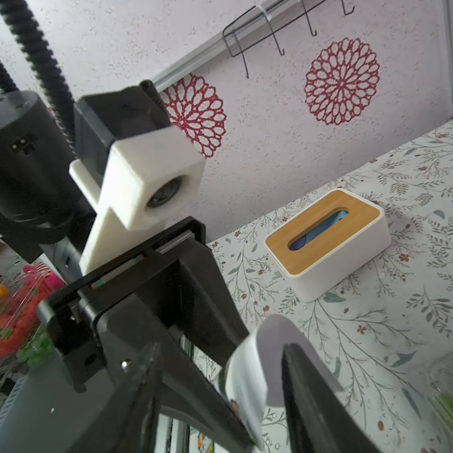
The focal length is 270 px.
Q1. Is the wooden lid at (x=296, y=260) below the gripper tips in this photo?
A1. nope

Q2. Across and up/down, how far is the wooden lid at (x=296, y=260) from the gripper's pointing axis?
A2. right by 116 millimeters, down by 177 millimeters

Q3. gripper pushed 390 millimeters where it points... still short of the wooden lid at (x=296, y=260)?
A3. nope

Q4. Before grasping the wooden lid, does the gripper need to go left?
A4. nope

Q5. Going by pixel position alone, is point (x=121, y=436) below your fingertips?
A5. yep

